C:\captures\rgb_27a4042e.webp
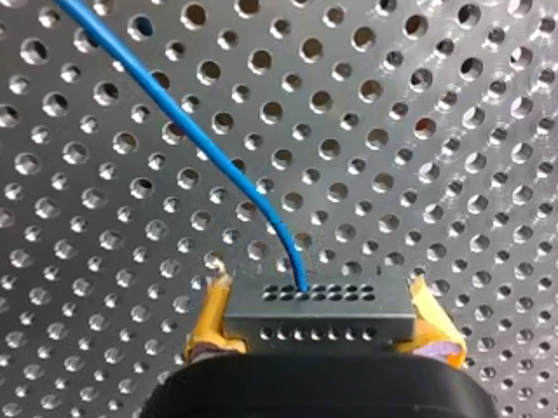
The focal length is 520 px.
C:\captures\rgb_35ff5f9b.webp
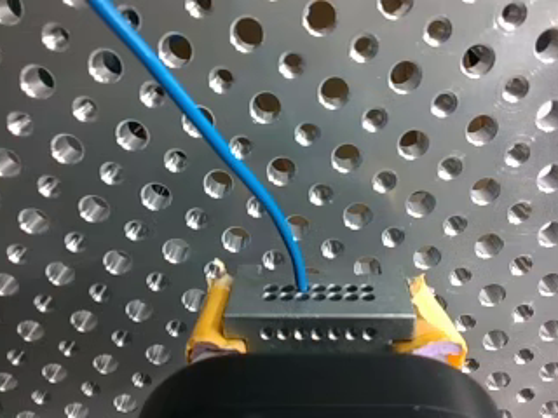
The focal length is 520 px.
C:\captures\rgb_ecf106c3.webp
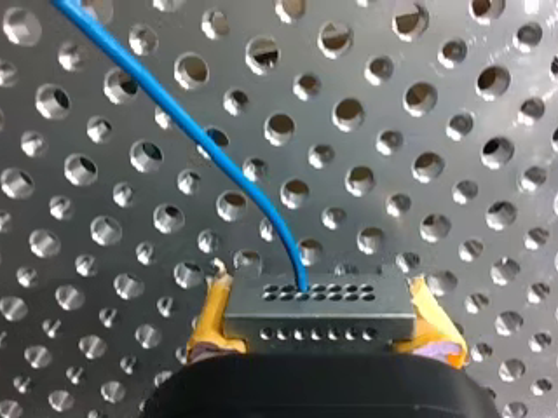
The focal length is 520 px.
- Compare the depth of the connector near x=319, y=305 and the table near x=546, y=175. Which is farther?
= table
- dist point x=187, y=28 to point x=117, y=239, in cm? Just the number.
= 6.9
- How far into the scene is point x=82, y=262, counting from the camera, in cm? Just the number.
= 17.3
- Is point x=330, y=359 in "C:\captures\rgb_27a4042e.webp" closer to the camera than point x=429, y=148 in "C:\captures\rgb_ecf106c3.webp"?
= yes
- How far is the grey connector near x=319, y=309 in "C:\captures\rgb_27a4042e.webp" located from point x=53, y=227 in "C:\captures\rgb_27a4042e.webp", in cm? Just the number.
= 15.8
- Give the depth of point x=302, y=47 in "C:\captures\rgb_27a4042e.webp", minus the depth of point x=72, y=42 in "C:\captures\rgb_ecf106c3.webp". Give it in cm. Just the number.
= 6.3
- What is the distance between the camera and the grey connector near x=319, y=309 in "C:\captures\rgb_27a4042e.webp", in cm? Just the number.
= 11.3
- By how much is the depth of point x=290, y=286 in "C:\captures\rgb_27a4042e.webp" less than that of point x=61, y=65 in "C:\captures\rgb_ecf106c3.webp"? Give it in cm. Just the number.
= 2.5
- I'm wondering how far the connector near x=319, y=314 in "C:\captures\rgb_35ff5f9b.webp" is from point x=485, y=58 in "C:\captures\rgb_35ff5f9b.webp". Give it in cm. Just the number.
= 9.1
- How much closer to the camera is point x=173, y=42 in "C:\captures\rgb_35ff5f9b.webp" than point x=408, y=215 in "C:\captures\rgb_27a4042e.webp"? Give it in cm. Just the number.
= 7.9
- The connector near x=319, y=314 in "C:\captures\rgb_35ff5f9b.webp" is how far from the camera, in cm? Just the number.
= 10.8
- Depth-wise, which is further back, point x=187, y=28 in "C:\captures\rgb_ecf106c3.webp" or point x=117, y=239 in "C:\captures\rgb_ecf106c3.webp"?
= point x=117, y=239 in "C:\captures\rgb_ecf106c3.webp"
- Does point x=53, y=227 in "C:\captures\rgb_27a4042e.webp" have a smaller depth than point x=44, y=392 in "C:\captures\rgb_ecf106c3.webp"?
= no
